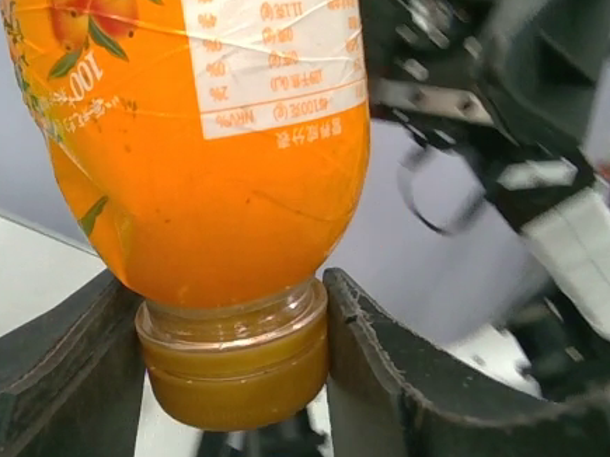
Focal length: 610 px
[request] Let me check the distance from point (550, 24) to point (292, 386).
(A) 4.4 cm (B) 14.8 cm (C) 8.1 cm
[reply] (B) 14.8 cm
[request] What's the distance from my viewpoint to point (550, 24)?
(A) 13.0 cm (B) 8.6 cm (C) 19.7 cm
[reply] (C) 19.7 cm
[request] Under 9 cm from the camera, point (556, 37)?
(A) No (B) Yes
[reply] (A) No
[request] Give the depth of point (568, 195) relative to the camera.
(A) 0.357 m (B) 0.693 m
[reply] (A) 0.357 m
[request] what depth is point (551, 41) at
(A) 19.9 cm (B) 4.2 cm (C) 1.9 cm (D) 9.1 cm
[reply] (A) 19.9 cm
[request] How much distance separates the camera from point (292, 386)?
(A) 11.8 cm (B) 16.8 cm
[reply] (A) 11.8 cm
